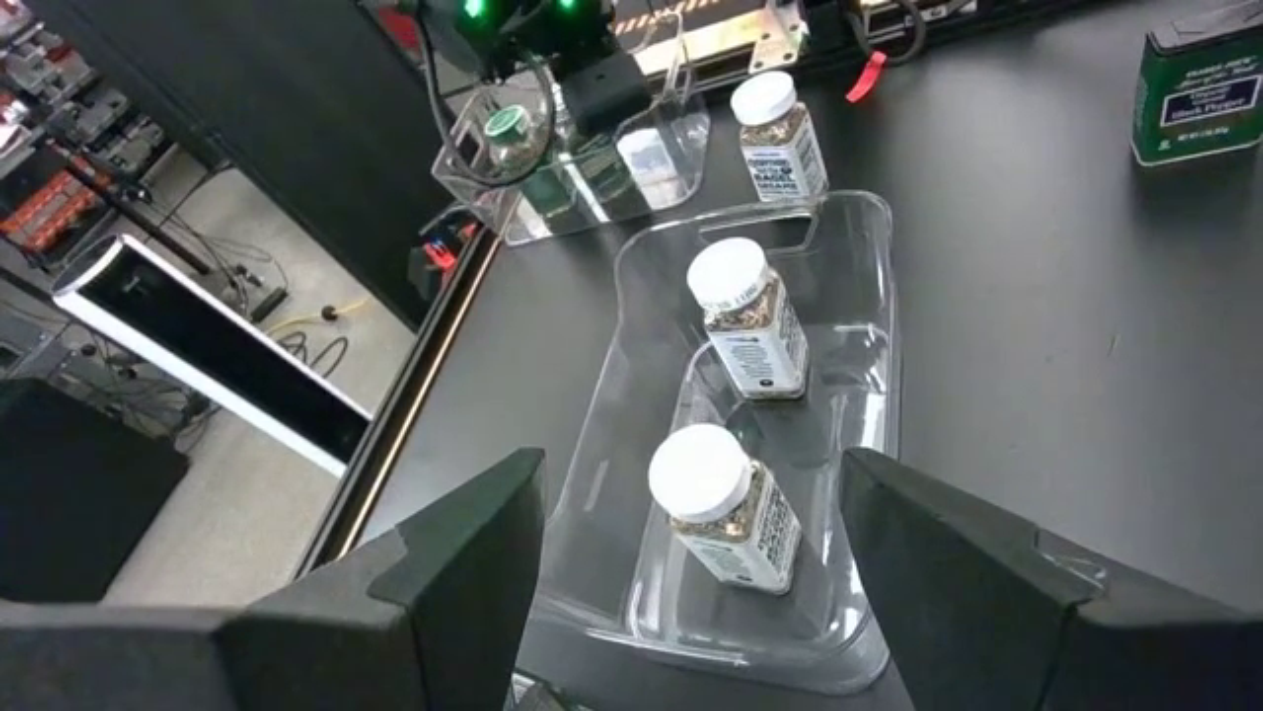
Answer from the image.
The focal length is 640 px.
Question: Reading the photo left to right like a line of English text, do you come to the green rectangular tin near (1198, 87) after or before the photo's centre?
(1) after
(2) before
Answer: 1

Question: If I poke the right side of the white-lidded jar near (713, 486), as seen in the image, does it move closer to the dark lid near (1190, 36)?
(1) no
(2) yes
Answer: 1

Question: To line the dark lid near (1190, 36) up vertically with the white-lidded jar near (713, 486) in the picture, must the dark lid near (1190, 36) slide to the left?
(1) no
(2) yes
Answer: 2

